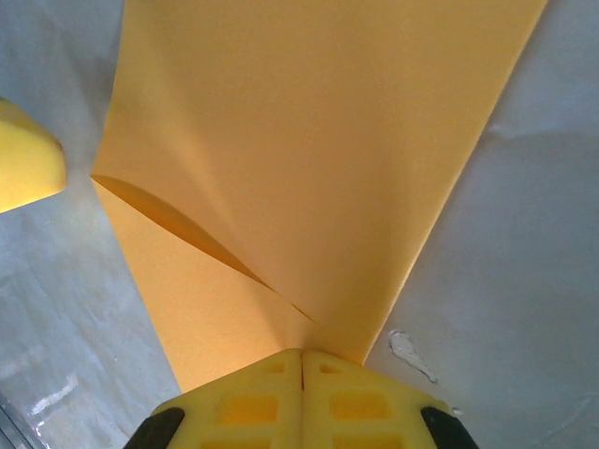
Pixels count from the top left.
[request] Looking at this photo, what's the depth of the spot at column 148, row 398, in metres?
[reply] Its depth is about 0.142 m.
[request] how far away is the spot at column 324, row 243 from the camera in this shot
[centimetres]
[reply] That's 8.2 cm.
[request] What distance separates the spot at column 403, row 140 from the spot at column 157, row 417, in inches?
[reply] Just about 2.5 in.
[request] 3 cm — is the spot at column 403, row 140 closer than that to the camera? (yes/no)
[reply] No
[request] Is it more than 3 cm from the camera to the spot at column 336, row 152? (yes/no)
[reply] Yes
